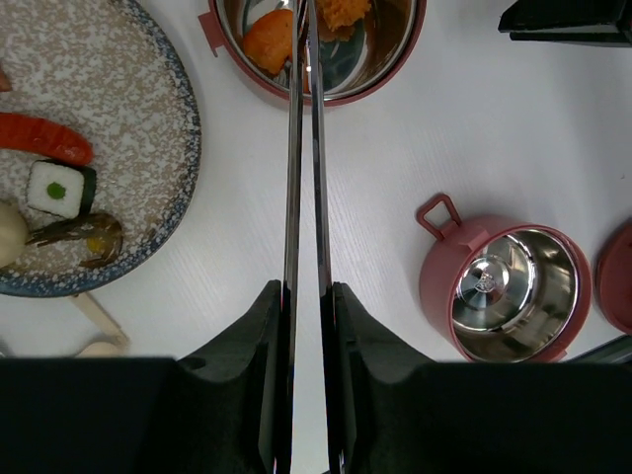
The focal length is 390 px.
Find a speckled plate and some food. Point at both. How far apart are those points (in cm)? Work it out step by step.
Speckled plate: pixel (91, 66), depth ~ 31.3 cm
Food: pixel (23, 132), depth ~ 29.4 cm
Offset across the image ~ 7.3 cm
Depth offset = 31.3 - 29.4 = 1.9 cm
Distance = sqrt(offset across the image**2 + depth offset**2) = sqrt(7.3**2 + 1.9**2) = 7.5 cm
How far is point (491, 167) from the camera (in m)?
0.388
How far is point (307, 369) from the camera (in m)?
0.406
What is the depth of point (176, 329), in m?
0.376
